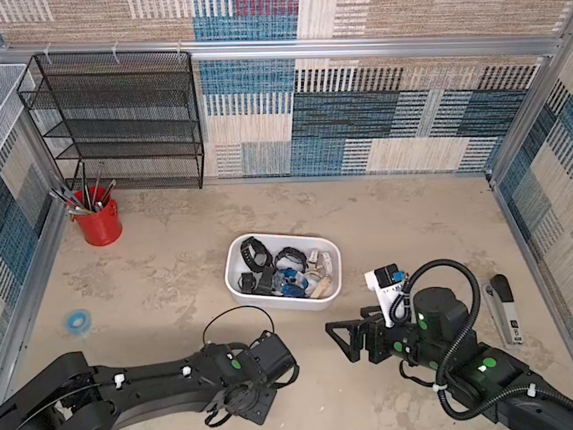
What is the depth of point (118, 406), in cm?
46.7
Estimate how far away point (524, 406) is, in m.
0.537
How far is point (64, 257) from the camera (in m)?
1.093
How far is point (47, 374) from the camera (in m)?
0.472
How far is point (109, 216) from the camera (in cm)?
105.9
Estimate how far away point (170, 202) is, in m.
1.188
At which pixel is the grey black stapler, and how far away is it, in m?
(499, 292), 0.954 m
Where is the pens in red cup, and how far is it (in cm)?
(88, 204), 107.0 cm
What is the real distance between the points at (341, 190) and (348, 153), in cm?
10.0
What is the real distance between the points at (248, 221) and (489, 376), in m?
0.681
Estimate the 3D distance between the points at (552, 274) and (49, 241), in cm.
121.2
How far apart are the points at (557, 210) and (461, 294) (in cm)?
29.2
